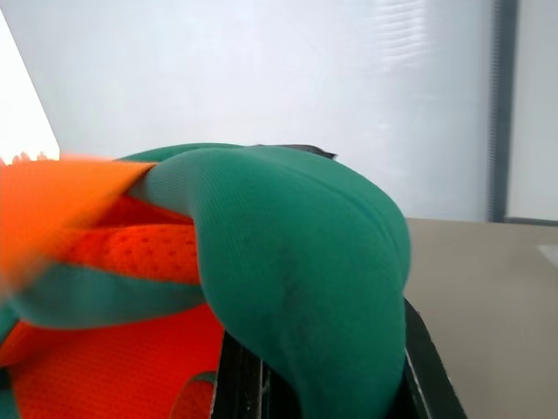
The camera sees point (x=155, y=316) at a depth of 8cm.
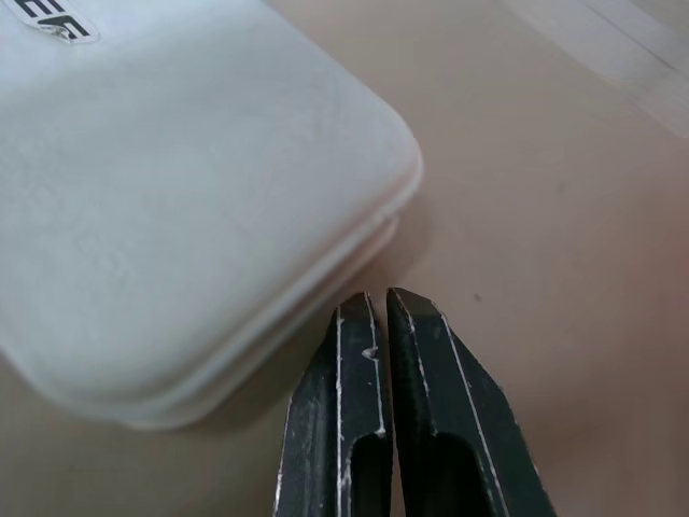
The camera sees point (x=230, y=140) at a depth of 9cm.
